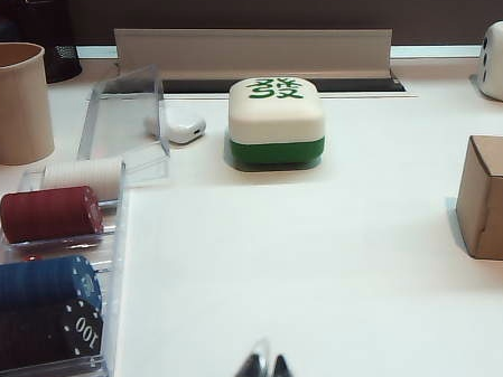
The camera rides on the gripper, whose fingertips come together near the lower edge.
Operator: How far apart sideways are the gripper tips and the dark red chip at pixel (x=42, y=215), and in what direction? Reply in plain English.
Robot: To line the gripper up with the dark red chip at pixel (x=42, y=215), it needs to move 170 mm left.
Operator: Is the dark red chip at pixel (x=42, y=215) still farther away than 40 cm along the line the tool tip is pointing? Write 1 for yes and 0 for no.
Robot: 0
